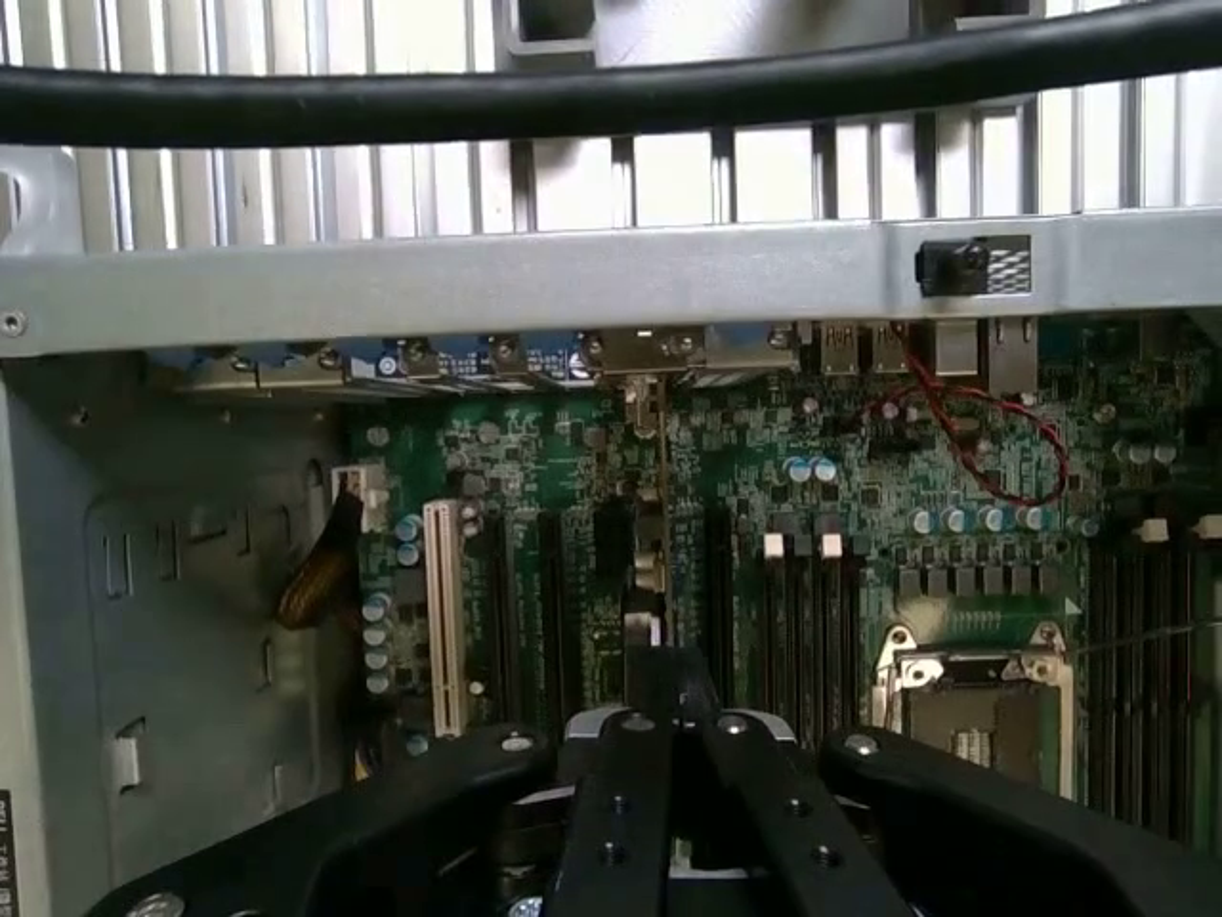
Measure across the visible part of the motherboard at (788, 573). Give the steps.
Physical size ≈ 31.5 cm
Edges: (361, 564), (1201, 582)
Apparent size = √((1201 − 361)² + (582 − 564)²) = 840 px
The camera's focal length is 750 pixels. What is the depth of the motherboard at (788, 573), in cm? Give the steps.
Distance = focal length × physical size / apparent size = 750 × 31.5 / 840 = 28.1 cm
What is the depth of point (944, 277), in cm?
12.6
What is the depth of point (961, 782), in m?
0.10
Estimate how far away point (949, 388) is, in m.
0.27
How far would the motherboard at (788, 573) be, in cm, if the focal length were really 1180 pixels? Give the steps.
Distance = focal length × physical size / apparent size = 1180 × 31.5 / 840 = 44.2 cm
